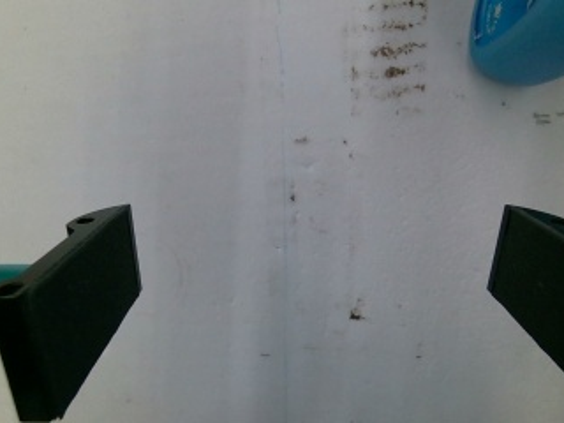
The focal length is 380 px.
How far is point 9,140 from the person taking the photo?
224mm

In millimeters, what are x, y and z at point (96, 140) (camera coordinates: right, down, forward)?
(-108, -41, 220)

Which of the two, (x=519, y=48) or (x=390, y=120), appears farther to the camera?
(x=390, y=120)

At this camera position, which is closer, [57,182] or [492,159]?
[492,159]

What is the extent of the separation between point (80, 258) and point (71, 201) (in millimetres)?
173

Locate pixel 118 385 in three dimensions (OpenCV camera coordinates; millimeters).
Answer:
(-100, 107, 234)

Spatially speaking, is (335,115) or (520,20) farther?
(335,115)

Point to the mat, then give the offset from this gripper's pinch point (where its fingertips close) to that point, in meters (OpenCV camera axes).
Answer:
(386,60), offset (0.047, -0.088, 0.090)

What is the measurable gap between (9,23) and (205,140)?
13.2 centimetres

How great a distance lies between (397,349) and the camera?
218 millimetres

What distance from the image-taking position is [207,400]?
23.0 centimetres

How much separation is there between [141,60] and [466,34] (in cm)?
17.6

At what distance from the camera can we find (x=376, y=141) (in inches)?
8.19

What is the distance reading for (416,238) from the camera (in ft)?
0.694

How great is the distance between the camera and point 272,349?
0.224 meters

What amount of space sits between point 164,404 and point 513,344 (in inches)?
8.15

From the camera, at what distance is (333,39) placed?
8.05 inches

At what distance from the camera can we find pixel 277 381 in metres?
0.226
